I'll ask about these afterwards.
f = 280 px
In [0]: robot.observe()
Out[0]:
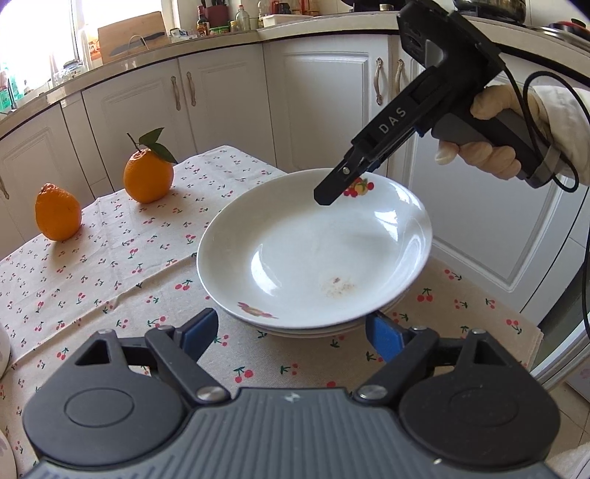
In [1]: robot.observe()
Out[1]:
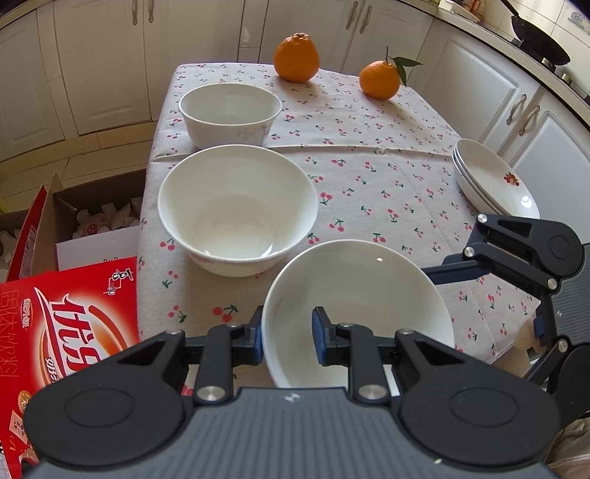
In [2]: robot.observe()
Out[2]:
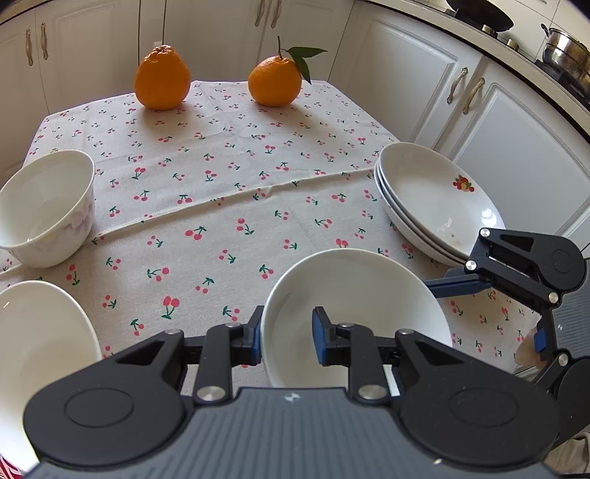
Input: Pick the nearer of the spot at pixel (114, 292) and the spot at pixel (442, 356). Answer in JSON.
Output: {"value": "spot at pixel (442, 356)"}
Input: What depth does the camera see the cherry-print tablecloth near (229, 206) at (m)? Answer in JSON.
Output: {"value_m": 0.244}
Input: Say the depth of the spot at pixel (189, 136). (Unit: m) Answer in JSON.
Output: {"value_m": 0.296}
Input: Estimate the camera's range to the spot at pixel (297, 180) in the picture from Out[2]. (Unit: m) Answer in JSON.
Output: {"value_m": 0.280}
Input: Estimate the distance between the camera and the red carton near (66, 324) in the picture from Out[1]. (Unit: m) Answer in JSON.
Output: {"value_m": 0.264}
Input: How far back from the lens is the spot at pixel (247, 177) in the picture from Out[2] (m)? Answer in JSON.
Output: {"value_m": 0.274}
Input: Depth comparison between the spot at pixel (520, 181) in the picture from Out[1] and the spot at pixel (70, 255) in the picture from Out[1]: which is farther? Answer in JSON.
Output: {"value": "spot at pixel (70, 255) in the picture from Out[1]"}
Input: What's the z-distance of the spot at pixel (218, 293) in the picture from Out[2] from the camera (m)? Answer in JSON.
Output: {"value_m": 0.193}
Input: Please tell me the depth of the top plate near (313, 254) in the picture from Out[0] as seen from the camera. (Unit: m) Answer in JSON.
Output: {"value_m": 0.223}
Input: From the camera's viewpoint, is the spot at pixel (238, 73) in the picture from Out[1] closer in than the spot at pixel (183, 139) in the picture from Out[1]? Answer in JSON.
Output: {"value": false}
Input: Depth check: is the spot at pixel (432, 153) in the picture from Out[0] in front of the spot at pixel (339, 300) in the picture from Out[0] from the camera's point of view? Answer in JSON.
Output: {"value": false}
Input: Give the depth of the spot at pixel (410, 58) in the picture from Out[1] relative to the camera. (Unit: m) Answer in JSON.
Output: {"value_m": 1.015}
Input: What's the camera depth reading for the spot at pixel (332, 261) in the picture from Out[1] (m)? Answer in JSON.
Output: {"value_m": 0.168}
